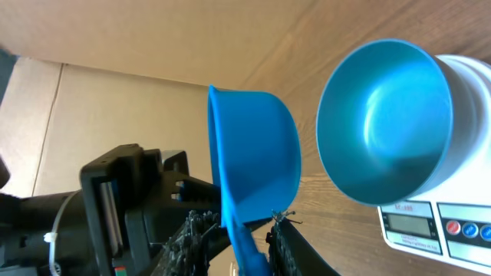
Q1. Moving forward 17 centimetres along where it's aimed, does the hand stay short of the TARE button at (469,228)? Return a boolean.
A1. False

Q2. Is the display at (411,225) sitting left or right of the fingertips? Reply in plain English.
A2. The display at (411,225) is positioned to the gripper's right.

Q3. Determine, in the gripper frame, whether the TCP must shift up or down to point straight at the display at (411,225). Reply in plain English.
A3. In gripper coordinates, pointing straight at the display at (411,225) requires the gripper to move down.

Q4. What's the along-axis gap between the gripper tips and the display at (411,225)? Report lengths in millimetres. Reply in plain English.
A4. The display at (411,225) lies ahead of the gripper tips, along the gripper axis, by 149 millimetres.

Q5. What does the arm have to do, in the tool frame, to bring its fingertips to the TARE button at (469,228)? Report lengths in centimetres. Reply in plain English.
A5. The fingertips will meet the TARE button at (469,228) after a gripper-frame move of 21.6 centimetres right, 10.7 centimetres down and 10.8 centimetres forward.

